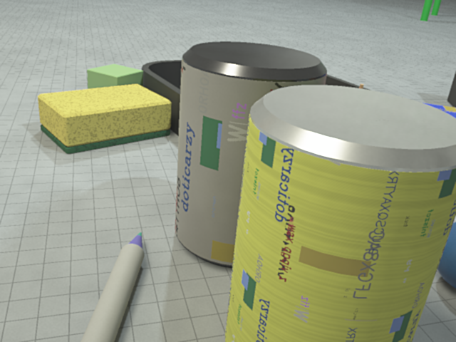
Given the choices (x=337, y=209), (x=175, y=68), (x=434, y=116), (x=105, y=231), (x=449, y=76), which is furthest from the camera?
(x=449, y=76)

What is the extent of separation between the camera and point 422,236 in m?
0.13

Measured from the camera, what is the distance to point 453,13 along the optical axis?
7.464ft

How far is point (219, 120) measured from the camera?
0.691 ft

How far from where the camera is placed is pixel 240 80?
0.20m

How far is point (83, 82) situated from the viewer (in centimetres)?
55.8

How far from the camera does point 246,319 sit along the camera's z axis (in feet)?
0.54

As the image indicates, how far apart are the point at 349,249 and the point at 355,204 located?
1.5cm

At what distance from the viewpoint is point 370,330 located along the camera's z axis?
0.14 metres

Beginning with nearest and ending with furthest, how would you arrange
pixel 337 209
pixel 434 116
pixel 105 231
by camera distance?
pixel 337 209, pixel 434 116, pixel 105 231

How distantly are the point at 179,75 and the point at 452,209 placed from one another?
1.433 ft

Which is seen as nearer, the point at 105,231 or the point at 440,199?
the point at 440,199

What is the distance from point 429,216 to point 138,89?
343 millimetres

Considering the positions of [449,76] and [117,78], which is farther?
[449,76]

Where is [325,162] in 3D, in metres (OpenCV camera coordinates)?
(0.027, -0.002, 0.124)

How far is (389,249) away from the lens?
0.431 feet

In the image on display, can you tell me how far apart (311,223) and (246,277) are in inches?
1.56

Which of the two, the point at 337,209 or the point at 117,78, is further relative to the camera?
the point at 117,78

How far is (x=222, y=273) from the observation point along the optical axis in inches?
9.55

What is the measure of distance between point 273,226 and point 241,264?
29 mm

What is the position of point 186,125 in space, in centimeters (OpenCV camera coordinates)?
(-2.1, -2.3, 22.7)

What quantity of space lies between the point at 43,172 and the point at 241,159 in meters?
0.18

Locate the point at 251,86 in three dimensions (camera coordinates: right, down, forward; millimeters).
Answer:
(10, -37, 200)
